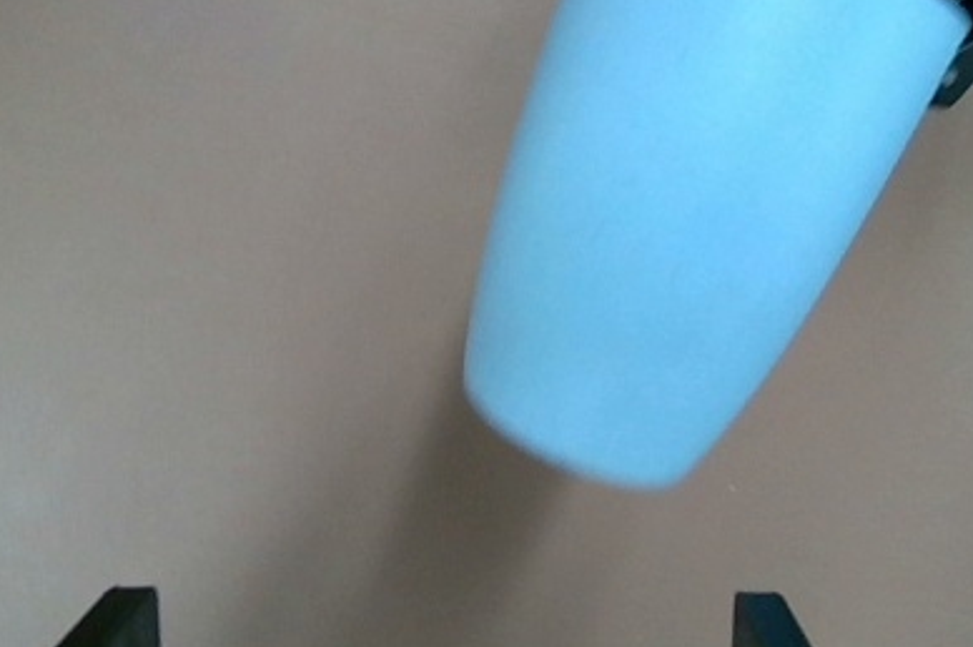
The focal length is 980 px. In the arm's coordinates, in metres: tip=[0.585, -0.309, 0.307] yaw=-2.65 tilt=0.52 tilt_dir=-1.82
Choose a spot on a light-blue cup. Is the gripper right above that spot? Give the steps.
Light-blue cup: pixel (741, 68)
Going straight down, the gripper lands at: (253, 561)
Offset right in the image: about 0.057 m
Offset up in the image: about 0.103 m
Image right, in the arm's axes = (cos(yaw), sin(yaw)) = (cos(-2.65), sin(-2.65)) = (-0.882, -0.472)
Image up, in the arm's axes = (-sin(yaw), cos(yaw)) = (0.472, -0.882)
Move = offset right * image right + offset up * image up = 0.057 * (-0.882, -0.472) + 0.103 * (0.472, -0.882) = (-0.002, -0.118) m
New position = tip + move = (0.585, -0.309) + (-0.002, -0.118) = (0.583, -0.427) m
Length of the move = sqrt((-0.002)^2 + (-0.118)^2) = 0.118 m
Lined up (within 0.02 m)? 0.118 >= 0.02, so no
